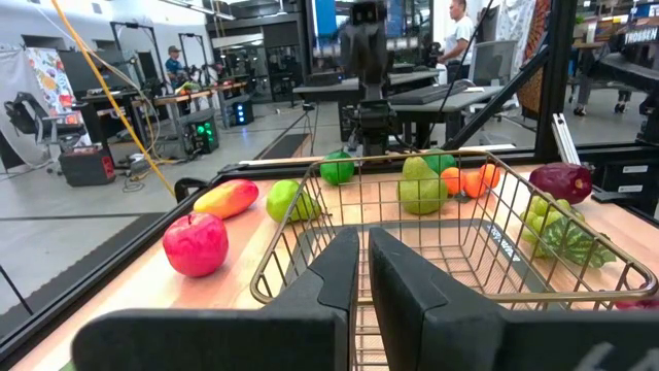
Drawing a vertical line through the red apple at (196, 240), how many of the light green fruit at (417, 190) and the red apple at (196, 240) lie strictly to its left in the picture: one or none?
none
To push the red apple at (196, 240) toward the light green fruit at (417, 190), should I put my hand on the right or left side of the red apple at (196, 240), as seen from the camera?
left
